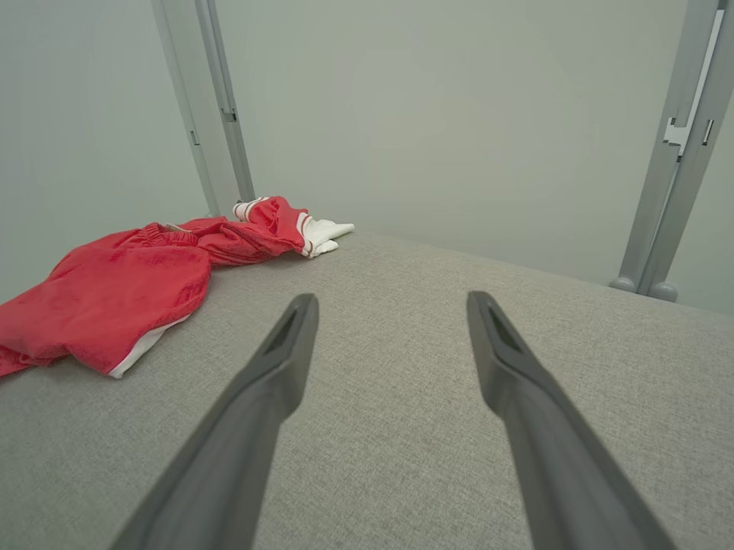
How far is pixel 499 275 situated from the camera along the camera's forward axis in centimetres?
40.7

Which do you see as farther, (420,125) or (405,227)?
(405,227)

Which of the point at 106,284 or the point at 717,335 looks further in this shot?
the point at 106,284

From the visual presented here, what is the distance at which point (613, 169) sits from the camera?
55.3cm

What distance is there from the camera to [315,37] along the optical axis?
751 millimetres

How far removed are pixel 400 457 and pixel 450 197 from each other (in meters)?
0.59

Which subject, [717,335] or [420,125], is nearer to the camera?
[717,335]

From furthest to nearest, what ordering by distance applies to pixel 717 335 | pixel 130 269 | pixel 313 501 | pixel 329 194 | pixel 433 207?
pixel 329 194, pixel 433 207, pixel 130 269, pixel 717 335, pixel 313 501

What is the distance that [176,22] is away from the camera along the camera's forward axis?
827 mm

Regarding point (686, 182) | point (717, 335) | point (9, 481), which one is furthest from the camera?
point (686, 182)

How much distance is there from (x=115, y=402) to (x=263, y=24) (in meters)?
0.83

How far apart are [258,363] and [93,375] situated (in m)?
0.32

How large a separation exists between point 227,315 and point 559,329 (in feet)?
0.98

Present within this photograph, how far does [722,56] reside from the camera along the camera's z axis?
1.429ft

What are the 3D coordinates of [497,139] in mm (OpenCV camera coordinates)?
(224, -232, 632)

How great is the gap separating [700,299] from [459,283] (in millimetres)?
461

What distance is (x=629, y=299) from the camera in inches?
14.25

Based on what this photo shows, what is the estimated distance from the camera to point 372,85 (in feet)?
2.37

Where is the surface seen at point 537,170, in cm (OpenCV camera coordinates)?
(28.5, -17.4, 61.6)

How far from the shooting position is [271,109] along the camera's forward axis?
2.955 ft

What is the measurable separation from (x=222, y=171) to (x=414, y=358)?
90.6cm

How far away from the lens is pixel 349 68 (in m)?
0.74

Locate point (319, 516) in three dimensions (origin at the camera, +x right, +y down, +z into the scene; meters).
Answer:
(-0.025, 0.127, 0.198)
